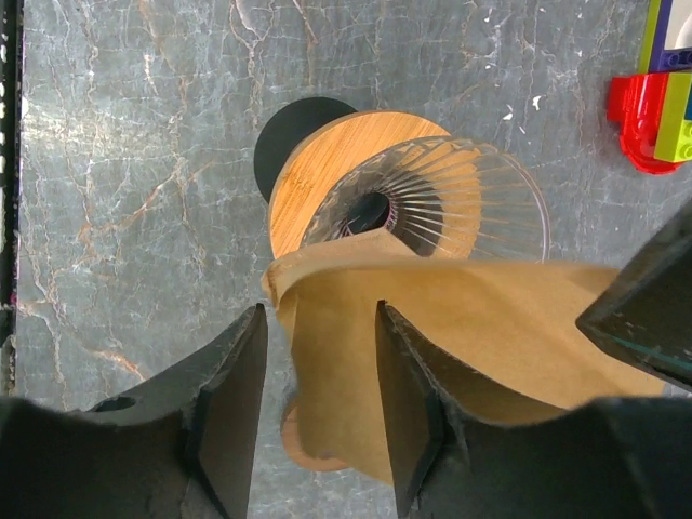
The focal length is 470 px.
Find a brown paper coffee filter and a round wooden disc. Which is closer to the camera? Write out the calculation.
Brown paper coffee filter: at (494, 310), depth ≈ 16.2 cm
Round wooden disc: at (363, 132), depth ≈ 19.3 cm
Comparison: 16.2 < 19.3
Closer to the camera: brown paper coffee filter
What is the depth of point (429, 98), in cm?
34.1
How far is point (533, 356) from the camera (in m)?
0.157
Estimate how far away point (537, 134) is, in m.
0.372
